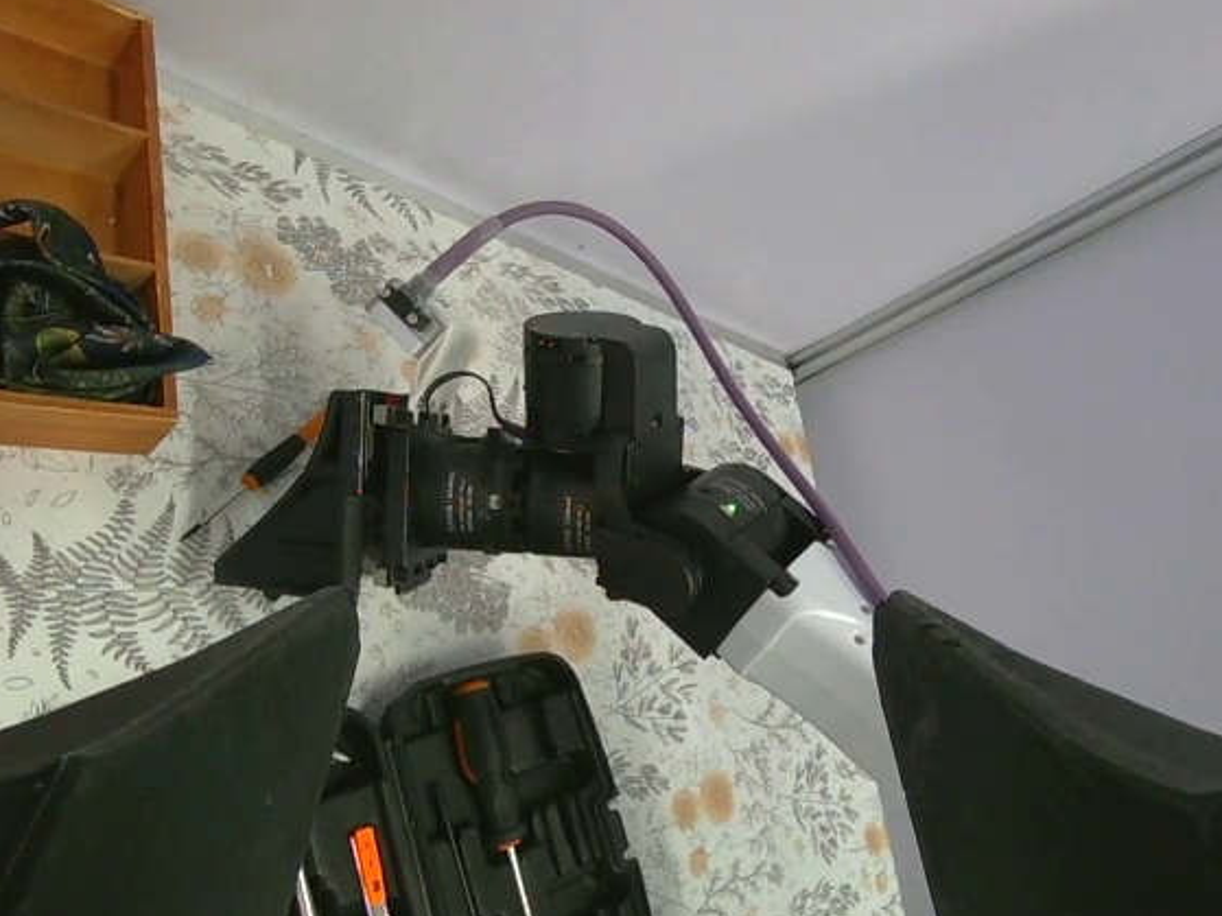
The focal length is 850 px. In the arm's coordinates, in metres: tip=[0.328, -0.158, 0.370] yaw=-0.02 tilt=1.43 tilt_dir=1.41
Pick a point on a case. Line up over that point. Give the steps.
Case: at (586, 888)
Going straight down, the gripper lands at: (57, 816)
Error right in the picture ≈ 0.295 m
Error up in the picture ≈ -0.016 m
Picture right, in the arm's axes = (cos(yaw), sin(yaw)) = (cos(-0.02), sin(-0.02)) = (1.000, -0.020)
Picture up, in the arm's axes = (-sin(yaw), cos(yaw)) = (0.020, 1.000)
Move = error right × picture right + error up × picture up = 0.295 × (1.000, -0.020) + (-0.016) × (0.020, 1.000) = (0.295, -0.022) m
Target = tip + move = (0.328, -0.158) + (0.295, -0.022) = (0.623, -0.180) m
Distance to move = √(0.295² + (-0.022)²) = 0.296 m
Lined up before moving (within 0.02 m)? 0.296 ≥ 0.02, so no
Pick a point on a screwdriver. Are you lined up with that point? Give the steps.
Screwdriver: at (484, 753)
Going straight down, the gripper lands at: (57, 816)
Error right in the picture ≈ 0.200 m
Error up in the picture ≈ 0.052 m
Picture right, in the arm's axes = (cos(yaw), sin(yaw)) = (cos(-0.02), sin(-0.02)) = (1.000, -0.020)
Picture up, in the arm's axes = (-sin(yaw), cos(yaw)) = (0.020, 1.000)
Move = error right × picture right + error up × picture up = 0.200 × (1.000, -0.020) + 0.052 × (0.020, 1.000) = (0.201, 0.048) m
Target = tip + move = (0.328, -0.158) + (0.201, 0.048) = (0.529, -0.110) m
Distance to move = √(0.201² + 0.048²) = 0.207 m
Lined up (within 0.02 m)? 0.207 ≥ 0.02, so no
